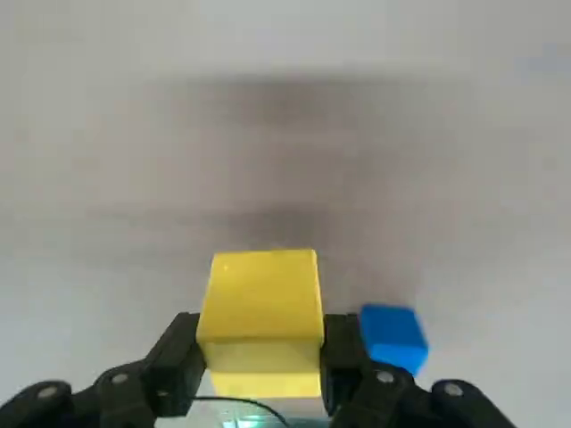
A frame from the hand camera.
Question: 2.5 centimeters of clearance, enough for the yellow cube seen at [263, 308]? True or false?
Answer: false

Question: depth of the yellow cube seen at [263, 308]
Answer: 12.9 centimeters

